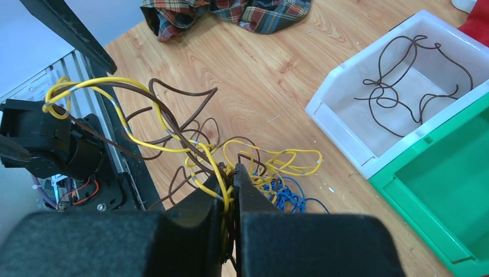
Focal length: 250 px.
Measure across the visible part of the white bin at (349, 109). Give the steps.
Actual span ≈ 12.3 cm
Edges: (371, 44), (433, 129)
Span in pixels = √((433 − 371)² + (129 − 44)²) = 105 px
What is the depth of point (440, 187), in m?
0.292
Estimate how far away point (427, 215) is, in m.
0.250
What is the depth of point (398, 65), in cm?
36.0
